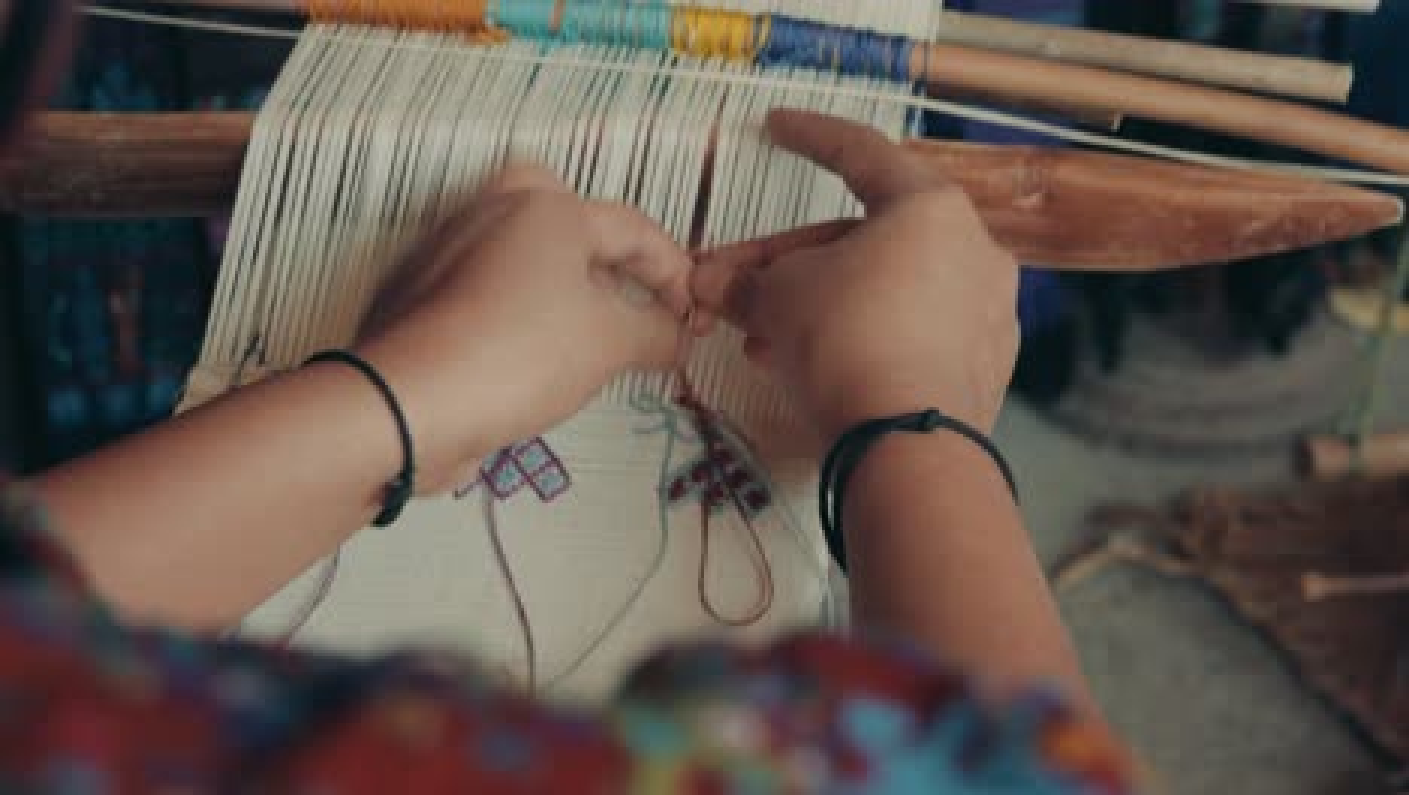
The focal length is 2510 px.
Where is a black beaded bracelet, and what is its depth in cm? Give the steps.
Position in the image: (859, 453)
Edges: (820, 495), (970, 426)
Span in the image = sqrt((970 - 820)^2 + (495 - 426)^2) = 165 px
Physical span ≈ 6.3 cm
Depth = focal length * physical span / span in the image = 2510 * 6.3 / 165 = 95.8 cm
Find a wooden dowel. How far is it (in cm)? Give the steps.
Position in the image: (1154, 58)
Edges: (940, 28), (1350, 85)
Span in the image = sqrt((1350 - 940)^2 + (85 - 28)^2) = 414 px
Physical span ≈ 18.3 cm
Depth = focal length * physical span / span in the image = 2510 * 18.3 / 414 = 110.9 cm
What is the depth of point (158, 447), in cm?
92.3
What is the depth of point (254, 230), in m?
1.097
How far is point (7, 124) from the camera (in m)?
0.691
